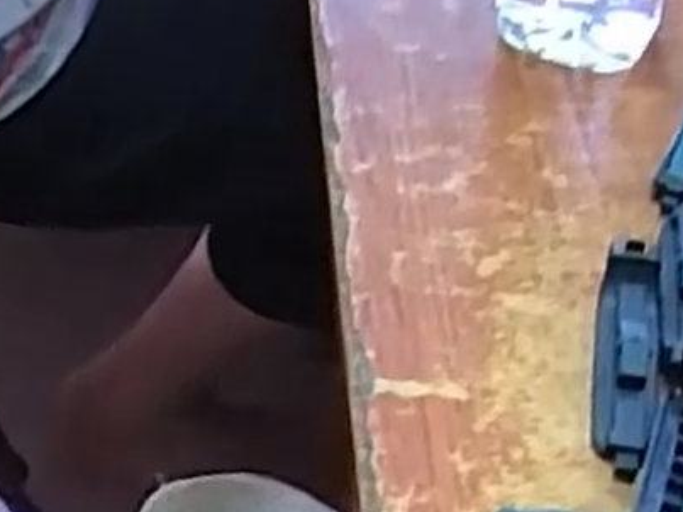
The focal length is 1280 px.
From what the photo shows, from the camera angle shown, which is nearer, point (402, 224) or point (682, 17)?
point (402, 224)

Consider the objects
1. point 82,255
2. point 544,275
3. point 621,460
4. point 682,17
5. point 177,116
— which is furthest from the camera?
point 82,255

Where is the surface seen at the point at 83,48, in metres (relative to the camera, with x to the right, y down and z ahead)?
(-0.140, -0.113, 0.695)

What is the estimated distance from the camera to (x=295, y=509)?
0.383 meters

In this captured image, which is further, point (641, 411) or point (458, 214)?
point (458, 214)

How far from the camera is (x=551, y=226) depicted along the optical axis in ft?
1.363

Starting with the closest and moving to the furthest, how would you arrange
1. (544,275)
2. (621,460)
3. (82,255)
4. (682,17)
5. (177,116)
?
(621,460) < (544,275) < (682,17) < (177,116) < (82,255)

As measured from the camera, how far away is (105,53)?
0.691 m

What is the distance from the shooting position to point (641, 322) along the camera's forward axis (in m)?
0.367

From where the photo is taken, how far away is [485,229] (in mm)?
412

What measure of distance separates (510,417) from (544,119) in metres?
0.130

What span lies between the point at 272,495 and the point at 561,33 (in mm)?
205

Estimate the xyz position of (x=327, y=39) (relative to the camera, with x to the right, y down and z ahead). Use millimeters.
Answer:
(-5, -80, 472)

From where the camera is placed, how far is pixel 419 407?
14.27 inches

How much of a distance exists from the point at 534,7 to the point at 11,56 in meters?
0.289

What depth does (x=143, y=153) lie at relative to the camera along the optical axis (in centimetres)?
67.1

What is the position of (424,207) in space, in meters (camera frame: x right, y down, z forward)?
(0.027, -0.016, 0.415)

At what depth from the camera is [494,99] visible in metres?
0.450

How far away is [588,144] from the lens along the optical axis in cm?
44.1

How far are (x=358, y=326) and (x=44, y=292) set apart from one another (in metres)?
0.555

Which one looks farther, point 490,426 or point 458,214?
point 458,214

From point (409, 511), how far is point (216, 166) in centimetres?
36.3

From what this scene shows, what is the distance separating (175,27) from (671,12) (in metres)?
0.309
